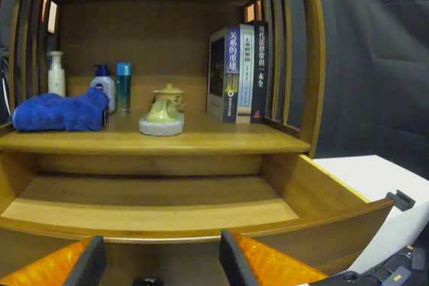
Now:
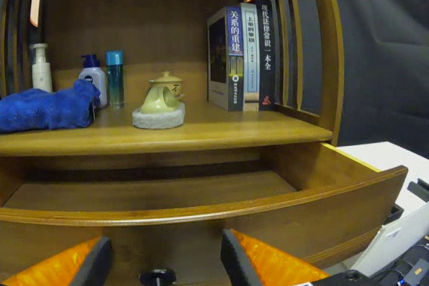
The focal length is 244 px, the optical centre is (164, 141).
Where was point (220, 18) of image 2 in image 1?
[221, 38]
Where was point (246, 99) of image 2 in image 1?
[239, 112]
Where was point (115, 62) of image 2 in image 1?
[124, 72]
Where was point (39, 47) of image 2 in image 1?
[56, 54]
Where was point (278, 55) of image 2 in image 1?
[271, 73]
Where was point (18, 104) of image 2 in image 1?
[40, 107]
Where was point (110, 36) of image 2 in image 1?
[120, 46]
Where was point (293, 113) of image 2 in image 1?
[280, 127]
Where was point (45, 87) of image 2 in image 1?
[60, 92]
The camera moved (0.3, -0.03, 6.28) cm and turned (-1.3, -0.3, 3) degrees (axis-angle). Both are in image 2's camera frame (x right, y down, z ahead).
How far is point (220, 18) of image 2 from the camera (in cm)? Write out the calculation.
Same point in image 1: (221, 38)
Lens distortion: too large to triangulate
Depth ≈ 44.7 cm
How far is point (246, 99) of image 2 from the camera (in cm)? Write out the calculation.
Same point in image 1: (239, 112)
Lens distortion: too large to triangulate
Depth ≈ 46.0 cm
